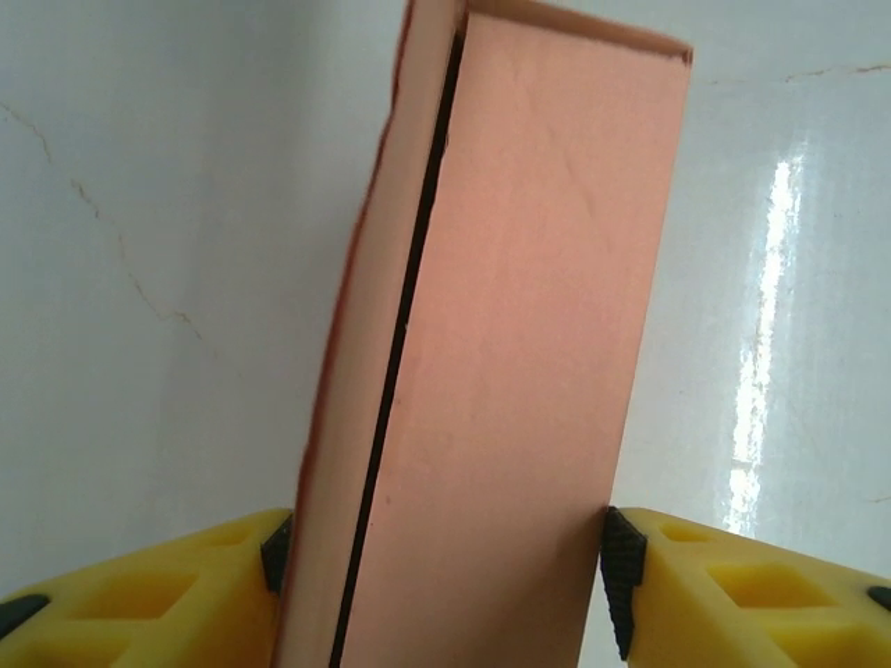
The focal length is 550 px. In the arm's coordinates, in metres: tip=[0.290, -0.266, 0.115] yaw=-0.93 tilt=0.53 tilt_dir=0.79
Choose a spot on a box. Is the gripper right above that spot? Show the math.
Box: at (481, 358)
Spot straight below the gripper: (455, 536)
Gap right in the image ≈ 0.005 m
Gap up in the image ≈ 0.030 m
Image right, in the arm's axes = (cos(yaw), sin(yaw)) = (cos(-0.93), sin(-0.93)) = (0.598, -0.802)
Image up, in the arm's axes = (-sin(yaw), cos(yaw)) = (0.802, 0.598)
Move = gap right × image right + gap up × image up = 0.005 × (0.598, -0.802) + 0.030 × (0.802, 0.598) = (0.027, 0.014) m
Target = tip + move = (0.290, -0.266) + (0.027, 0.014) = (0.317, -0.252) m
Length of the move = √(0.027² + 0.014²) = 0.030 m
Lined up (within 0.02 m)? 0.030 ≥ 0.02, so no
